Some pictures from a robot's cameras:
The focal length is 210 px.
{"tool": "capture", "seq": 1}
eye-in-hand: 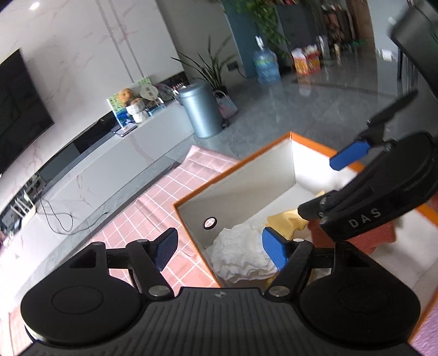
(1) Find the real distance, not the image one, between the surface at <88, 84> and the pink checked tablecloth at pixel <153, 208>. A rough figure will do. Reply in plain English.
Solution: Taking depth into account, the surface at <88, 84> and the pink checked tablecloth at pixel <153, 208> are 1.4 m apart.
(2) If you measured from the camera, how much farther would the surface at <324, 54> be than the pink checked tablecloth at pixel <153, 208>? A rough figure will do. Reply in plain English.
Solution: Relative to the camera, the surface at <324, 54> is deeper than the pink checked tablecloth at pixel <153, 208> by 2.0 m.
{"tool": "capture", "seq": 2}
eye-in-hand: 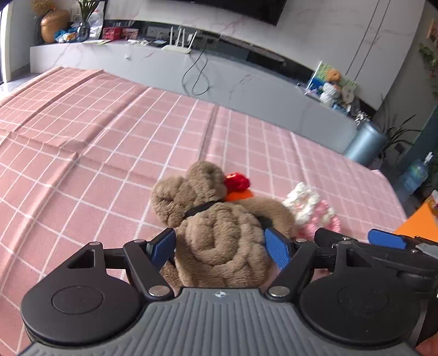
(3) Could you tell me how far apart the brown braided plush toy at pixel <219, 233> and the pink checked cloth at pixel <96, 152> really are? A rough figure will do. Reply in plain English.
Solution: A straight line from the brown braided plush toy at pixel <219, 233> to the pink checked cloth at pixel <96, 152> would be 0.2 m long.
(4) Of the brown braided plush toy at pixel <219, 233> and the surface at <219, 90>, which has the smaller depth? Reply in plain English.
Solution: Looking at the brown braided plush toy at pixel <219, 233> and the surface at <219, 90>, what sits nearer the lens is the brown braided plush toy at pixel <219, 233>.
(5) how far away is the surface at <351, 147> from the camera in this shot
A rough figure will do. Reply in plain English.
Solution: Measured from the camera, the surface at <351, 147> is 1.3 m away.
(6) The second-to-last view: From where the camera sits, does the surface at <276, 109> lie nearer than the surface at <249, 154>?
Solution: No
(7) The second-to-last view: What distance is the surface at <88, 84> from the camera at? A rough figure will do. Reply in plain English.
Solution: The surface at <88, 84> appears at a camera distance of 1.2 m.
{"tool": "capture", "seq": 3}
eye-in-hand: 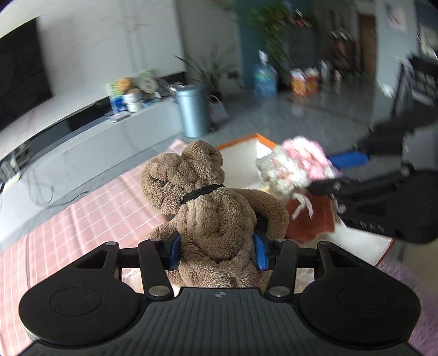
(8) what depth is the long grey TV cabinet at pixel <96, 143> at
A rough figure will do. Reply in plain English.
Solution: Measured from the camera, the long grey TV cabinet at pixel <96, 143> is 1.2 m away.
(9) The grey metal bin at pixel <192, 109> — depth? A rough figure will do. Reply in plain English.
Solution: The camera's distance to the grey metal bin at pixel <192, 109> comes out to 1.4 m.
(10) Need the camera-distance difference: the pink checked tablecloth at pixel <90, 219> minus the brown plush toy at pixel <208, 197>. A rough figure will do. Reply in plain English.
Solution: The front-to-back separation from the brown plush toy at pixel <208, 197> back to the pink checked tablecloth at pixel <90, 219> is 0.3 m.
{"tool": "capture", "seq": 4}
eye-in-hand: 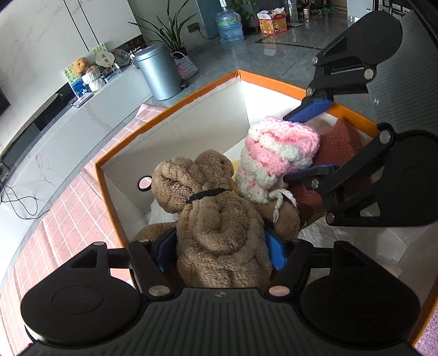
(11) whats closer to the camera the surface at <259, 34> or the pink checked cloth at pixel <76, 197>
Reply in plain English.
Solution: Of the two, the surface at <259, 34> and the pink checked cloth at pixel <76, 197>, the one nearest the camera is the pink checked cloth at pixel <76, 197>.
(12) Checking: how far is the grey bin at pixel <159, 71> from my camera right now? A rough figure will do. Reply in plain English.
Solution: From the lens, the grey bin at pixel <159, 71> is about 1.2 m away.
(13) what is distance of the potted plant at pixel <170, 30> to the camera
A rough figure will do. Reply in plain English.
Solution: Relative to the camera, the potted plant at pixel <170, 30> sits at a depth of 1.4 m.
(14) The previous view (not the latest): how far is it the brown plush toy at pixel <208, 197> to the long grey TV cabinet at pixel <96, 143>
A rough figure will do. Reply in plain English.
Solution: Between the brown plush toy at pixel <208, 197> and the long grey TV cabinet at pixel <96, 143>, the distance is 1.5 m.
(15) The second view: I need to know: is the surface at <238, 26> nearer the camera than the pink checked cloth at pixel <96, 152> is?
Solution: No
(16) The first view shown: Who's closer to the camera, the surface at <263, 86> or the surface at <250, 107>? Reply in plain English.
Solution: From the camera's viewpoint, the closer of the surface at <263, 86> and the surface at <250, 107> is the surface at <250, 107>.
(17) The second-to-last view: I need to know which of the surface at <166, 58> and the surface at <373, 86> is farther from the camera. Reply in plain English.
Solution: Between the surface at <166, 58> and the surface at <373, 86>, the one lying at greater depth is the surface at <373, 86>.
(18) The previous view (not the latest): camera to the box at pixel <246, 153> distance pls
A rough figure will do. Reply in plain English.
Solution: The picture puts the box at pixel <246, 153> at a depth of 0.4 m.
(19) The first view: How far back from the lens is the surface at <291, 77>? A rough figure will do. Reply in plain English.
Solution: From the lens, the surface at <291, 77> is about 2.1 m away.
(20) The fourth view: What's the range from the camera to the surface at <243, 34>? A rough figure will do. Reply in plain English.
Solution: The surface at <243, 34> lies at roughly 1.9 m from the camera.
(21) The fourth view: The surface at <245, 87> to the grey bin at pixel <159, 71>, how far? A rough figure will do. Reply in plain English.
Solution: The vector from the surface at <245, 87> to the grey bin at pixel <159, 71> has a length of 1.2 m.
